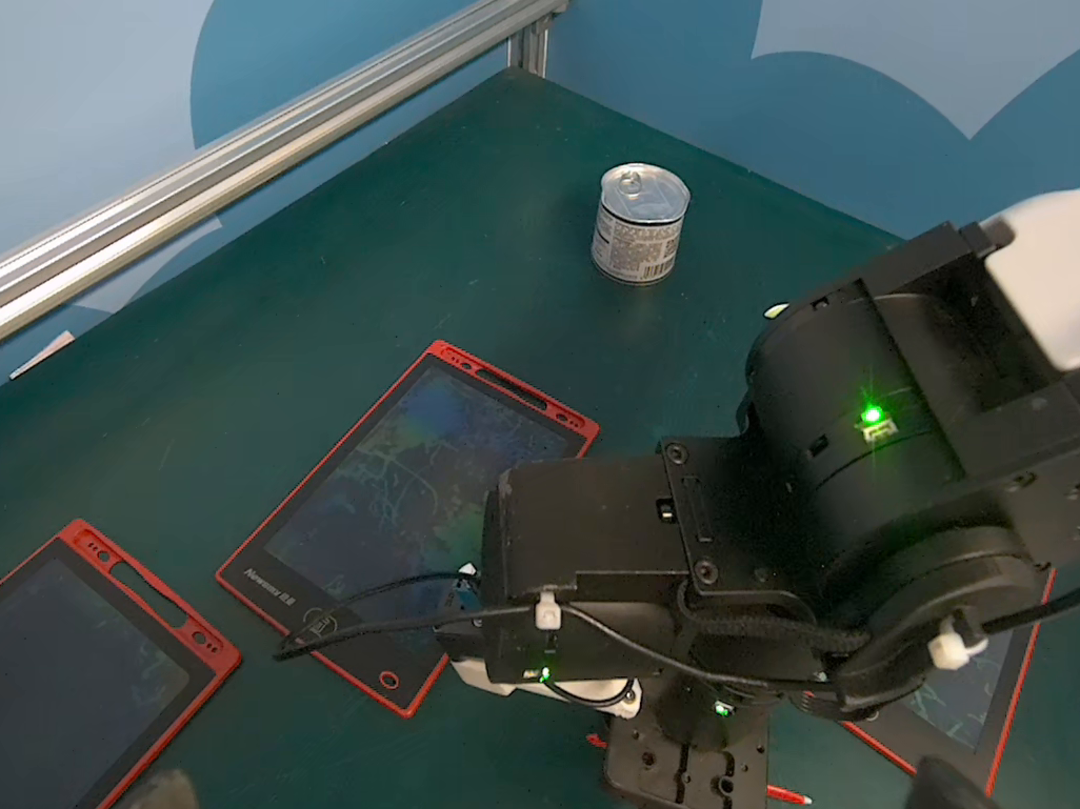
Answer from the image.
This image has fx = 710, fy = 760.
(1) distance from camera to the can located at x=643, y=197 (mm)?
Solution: 563mm
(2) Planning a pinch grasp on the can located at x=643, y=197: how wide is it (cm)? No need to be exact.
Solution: 7cm
